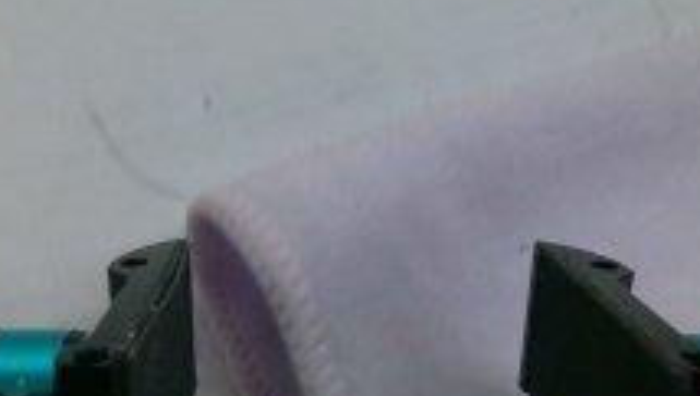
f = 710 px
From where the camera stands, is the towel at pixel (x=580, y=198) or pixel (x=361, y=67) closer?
towel at pixel (x=580, y=198)
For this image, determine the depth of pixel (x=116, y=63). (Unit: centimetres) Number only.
15.1
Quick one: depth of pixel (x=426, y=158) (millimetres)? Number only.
127
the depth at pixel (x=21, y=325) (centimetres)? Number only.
11.3
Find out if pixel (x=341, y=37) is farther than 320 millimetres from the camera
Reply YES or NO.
NO
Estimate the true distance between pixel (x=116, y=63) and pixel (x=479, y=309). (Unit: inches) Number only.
3.7
